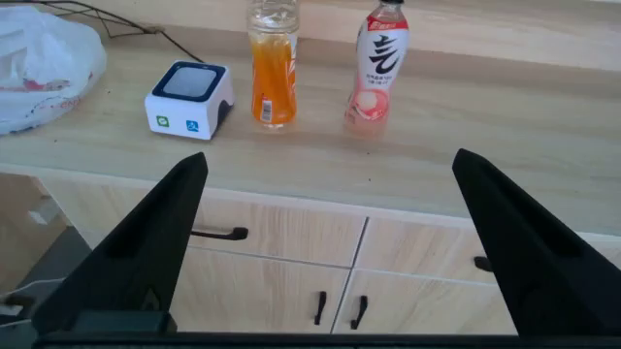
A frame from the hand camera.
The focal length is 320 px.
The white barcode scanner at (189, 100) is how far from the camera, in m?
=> about 0.443 metres
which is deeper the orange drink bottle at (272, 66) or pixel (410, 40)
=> pixel (410, 40)
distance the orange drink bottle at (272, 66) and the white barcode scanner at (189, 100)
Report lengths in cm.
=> about 12.6 centimetres
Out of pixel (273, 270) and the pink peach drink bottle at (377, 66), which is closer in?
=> the pink peach drink bottle at (377, 66)
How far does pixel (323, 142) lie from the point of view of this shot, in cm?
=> about 49.3 centimetres
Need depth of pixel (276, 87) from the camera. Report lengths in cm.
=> about 44.5 centimetres
